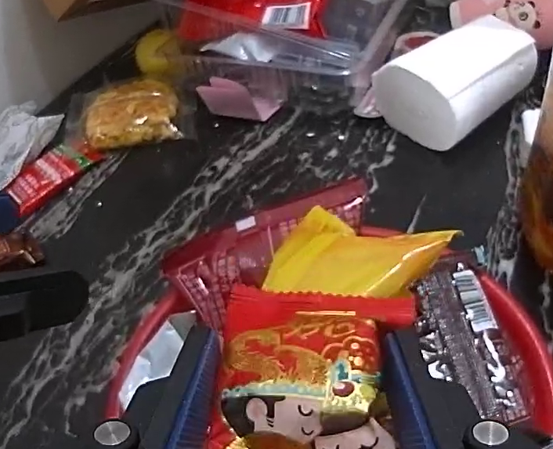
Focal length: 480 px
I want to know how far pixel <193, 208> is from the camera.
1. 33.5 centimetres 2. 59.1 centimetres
1.
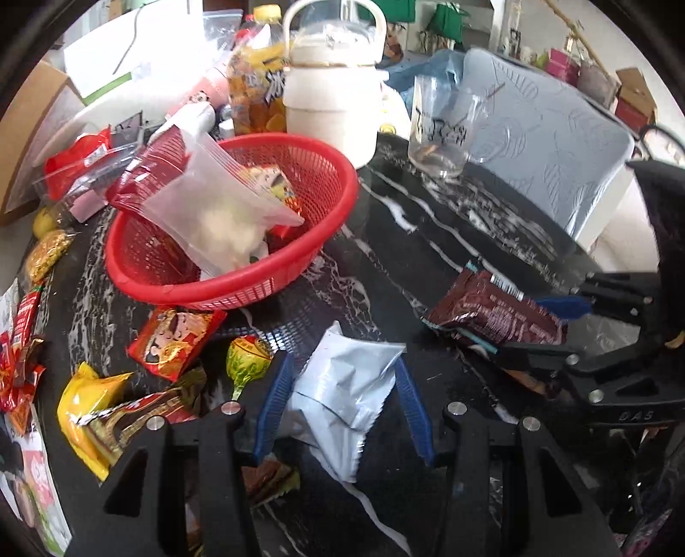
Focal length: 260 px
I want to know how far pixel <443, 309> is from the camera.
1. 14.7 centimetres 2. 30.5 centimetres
1.
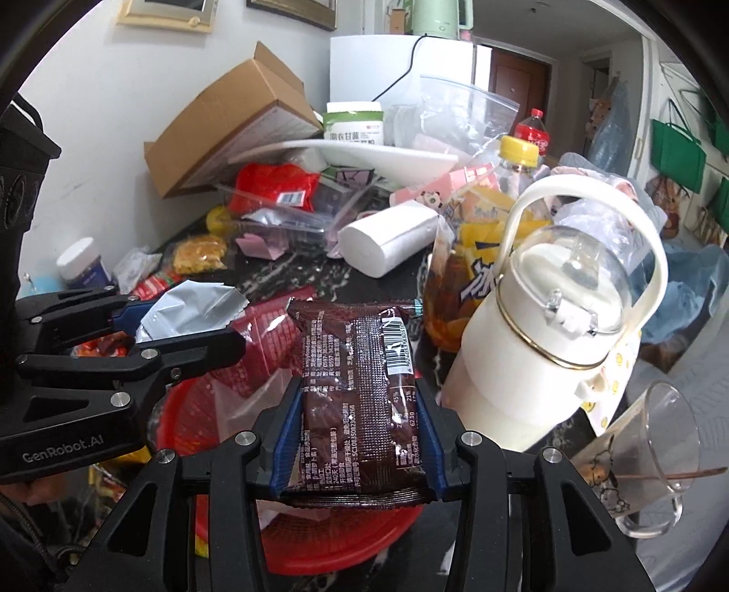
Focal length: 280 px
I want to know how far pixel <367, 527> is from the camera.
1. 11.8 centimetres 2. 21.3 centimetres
1.
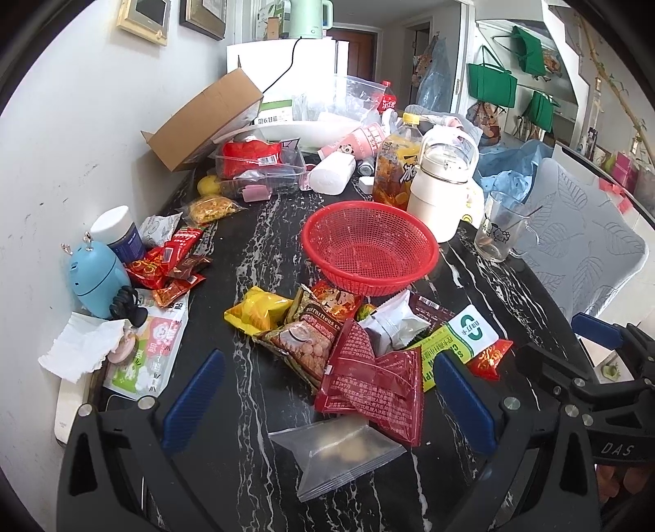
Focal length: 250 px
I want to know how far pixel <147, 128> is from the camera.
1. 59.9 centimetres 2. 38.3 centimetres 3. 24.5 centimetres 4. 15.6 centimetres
2.
